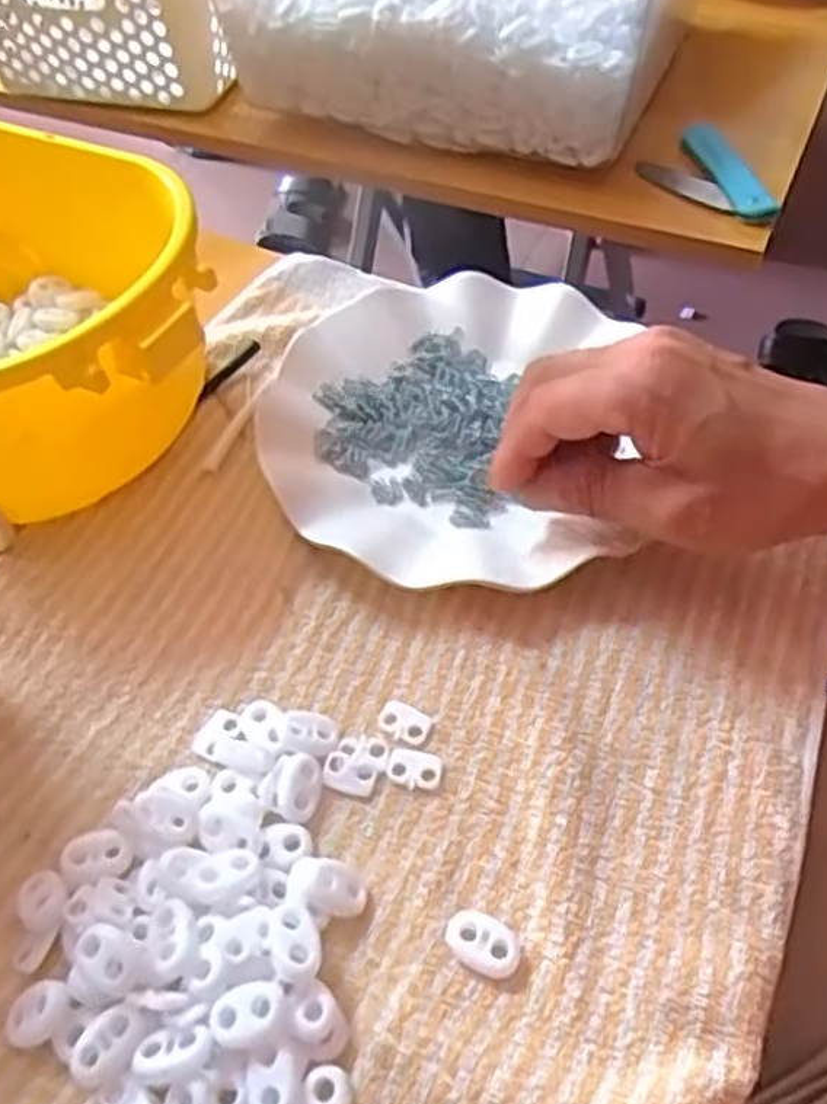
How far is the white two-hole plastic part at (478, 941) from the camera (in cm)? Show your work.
Edges: (446, 926), (521, 963)
True size across the line of sight ≈ 2.5 cm
Size in the image = √((521 - 446)² + (963 - 926)²) = 84 px
Focal length ≈ 1010 px
Depth = focal length × true size / size in the image = 1010 × 2.5 / 84 = 30.1 cm
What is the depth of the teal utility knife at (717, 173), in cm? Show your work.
Edges: (644, 163), (768, 223)
True size across the line of sight ≈ 8.2 cm
Size in the image = √((768 - 644)² + (223 - 163)²) = 138 px
Depth = focal length × true size / size in the image = 1010 × 8.2 / 138 = 60.0 cm
